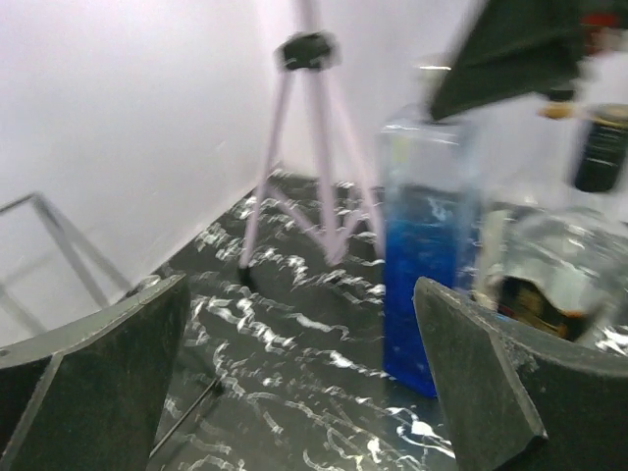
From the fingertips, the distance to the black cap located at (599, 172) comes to 19cm.
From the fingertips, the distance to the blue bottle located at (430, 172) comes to 14cm.
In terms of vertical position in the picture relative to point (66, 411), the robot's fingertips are further up.
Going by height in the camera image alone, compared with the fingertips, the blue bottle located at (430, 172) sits higher.
